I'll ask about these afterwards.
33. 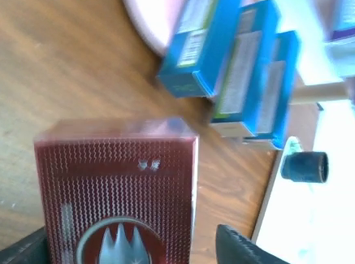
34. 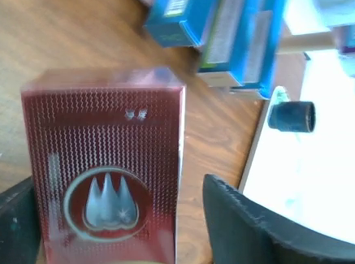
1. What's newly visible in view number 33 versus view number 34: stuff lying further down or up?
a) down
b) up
b
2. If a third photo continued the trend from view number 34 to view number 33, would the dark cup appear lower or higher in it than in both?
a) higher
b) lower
b
